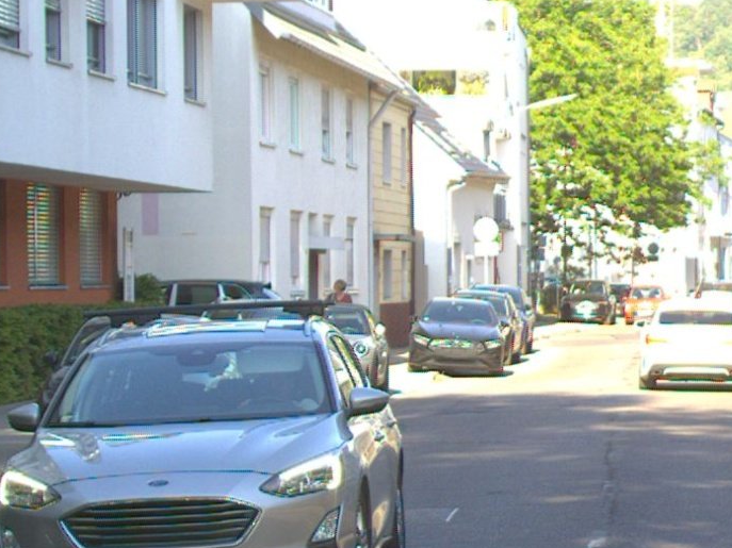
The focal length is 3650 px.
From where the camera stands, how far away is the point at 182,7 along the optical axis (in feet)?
186

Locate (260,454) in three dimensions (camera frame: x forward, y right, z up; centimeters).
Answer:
(1780, -51, -88)

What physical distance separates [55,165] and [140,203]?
1262 centimetres

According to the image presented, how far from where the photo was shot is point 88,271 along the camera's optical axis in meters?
56.3

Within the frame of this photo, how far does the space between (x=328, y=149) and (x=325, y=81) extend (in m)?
1.68

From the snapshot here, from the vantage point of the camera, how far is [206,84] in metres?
57.2

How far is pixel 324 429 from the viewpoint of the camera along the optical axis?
60.4ft

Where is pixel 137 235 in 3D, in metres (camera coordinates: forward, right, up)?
(59.86, -3.72, 0.63)

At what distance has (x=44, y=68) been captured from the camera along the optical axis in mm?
45781

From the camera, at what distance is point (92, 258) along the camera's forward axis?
56374 mm

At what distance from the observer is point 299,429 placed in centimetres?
1844

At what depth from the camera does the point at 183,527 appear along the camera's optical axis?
17.6 meters

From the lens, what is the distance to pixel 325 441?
59.4 feet

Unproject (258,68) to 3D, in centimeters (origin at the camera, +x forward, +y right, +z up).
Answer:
(6606, -193, 367)
